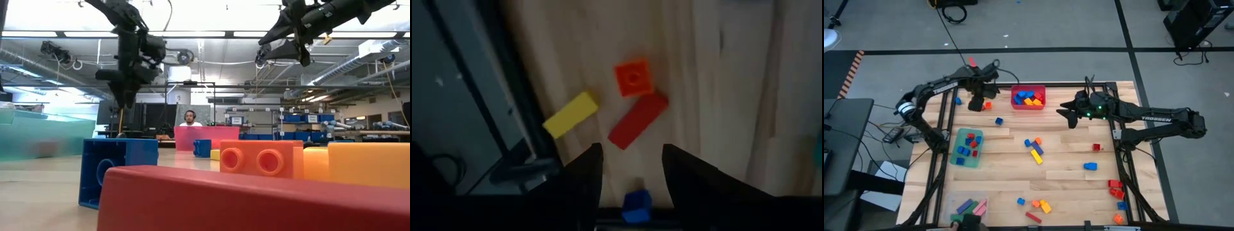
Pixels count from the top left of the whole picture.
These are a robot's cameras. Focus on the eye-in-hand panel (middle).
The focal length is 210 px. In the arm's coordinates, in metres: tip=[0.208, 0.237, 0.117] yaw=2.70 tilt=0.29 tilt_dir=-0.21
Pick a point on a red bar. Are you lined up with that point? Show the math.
Red bar: pixel (637, 120)
Spot straight below the gripper: (658, 96)
Offset right in the picture ≈ -0.020 m
Offset up in the picture ≈ -0.027 m
Picture right, in the arm's axes = (cos(yaw), sin(yaw)) = (cos(2.70), sin(2.70)) = (-0.904, 0.427)
Picture up, in the arm's axes = (-sin(yaw), cos(yaw)) = (-0.427, -0.904)
Move = offset right × picture right + offset up × picture up = -0.020 × (-0.904, 0.427) + (-0.027) × (-0.427, -0.904) = (0.030, 0.016) m
Target = tip + move = (0.208, 0.237) + (0.030, 0.016) = (0.238, 0.253) m
Distance to move = √(0.030² + 0.016²) = 0.034 m
Lined up (within 0.02 m)? 0.034 ≥ 0.02, so no
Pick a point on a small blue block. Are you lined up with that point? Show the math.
Small blue block: pixel (636, 205)
Spot straight below the gripper: (658, 96)
Offset right in the picture ≈ -0.018 m
Offset up in the picture ≈ -0.145 m
Picture right, in the arm's axes = (cos(yaw), sin(yaw)) = (cos(2.70), sin(2.70)) = (-0.904, 0.427)
Picture up, in the arm's axes = (-sin(yaw), cos(yaw)) = (-0.427, -0.904)
Move = offset right × picture right + offset up × picture up = -0.018 × (-0.904, 0.427) + (-0.145) × (-0.427, -0.904) = (0.078, 0.123) m
Target = tip + move = (0.208, 0.237) + (0.078, 0.123) = (0.286, 0.360) m
Distance to move = √(0.078² + 0.123²) = 0.146 m
Lined up (within 0.02 m)? 0.146 ≥ 0.02, so no
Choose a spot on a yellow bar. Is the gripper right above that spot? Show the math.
Yellow bar: pixel (571, 115)
Spot straight below the gripper: (658, 96)
Offset right in the picture ≈ -0.093 m
Offset up in the picture ≈ -0.027 m
Picture right, in the arm's axes = (cos(yaw), sin(yaw)) = (cos(2.70), sin(2.70)) = (-0.904, 0.427)
Picture up, in the arm's axes = (-sin(yaw), cos(yaw)) = (-0.427, -0.904)
Move = offset right × picture right + offset up × picture up = -0.093 × (-0.904, 0.427) + (-0.027) × (-0.427, -0.904) = (0.096, -0.015) m
Target = tip + move = (0.208, 0.237) + (0.096, -0.015) = (0.304, 0.222) m
Distance to move = √(0.096² + (-0.015)²) = 0.097 m
Lined up (within 0.02 m)? 0.097 ≥ 0.02, so no
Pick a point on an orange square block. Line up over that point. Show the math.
Orange square block: pixel (634, 76)
Spot straight below the gripper: (658, 96)
Offset right in the picture ≈ -0.022 m
Offset up in the picture ≈ 0.019 m
Picture right, in the arm's axes = (cos(yaw), sin(yaw)) = (cos(2.70), sin(2.70)) = (-0.904, 0.427)
Picture up, in the arm's axes = (-sin(yaw), cos(yaw)) = (-0.427, -0.904)
Move = offset right × picture right + offset up × picture up = -0.022 × (-0.904, 0.427) + 0.019 × (-0.427, -0.904) = (0.012, -0.027) m
Target = tip + move = (0.208, 0.237) + (0.012, -0.027) = (0.220, 0.210) m
Distance to move = √(0.012² + (-0.027)²) = 0.030 m
Lined up already (within 0.02 m)? 0.030 ≥ 0.02, so no
